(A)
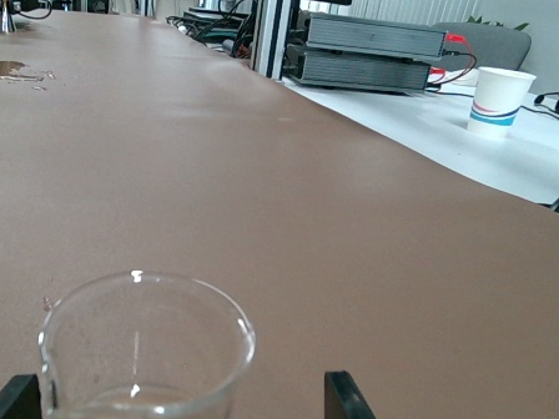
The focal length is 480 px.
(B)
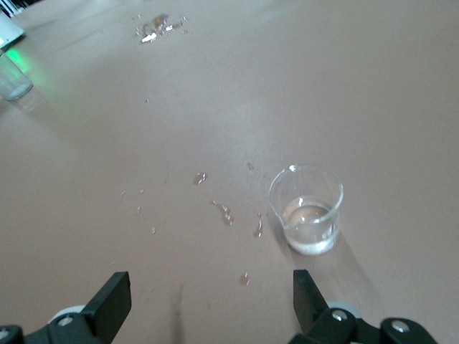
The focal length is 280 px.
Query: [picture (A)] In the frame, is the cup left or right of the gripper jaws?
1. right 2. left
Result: 2. left
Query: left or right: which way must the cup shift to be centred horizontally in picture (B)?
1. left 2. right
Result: 1. left
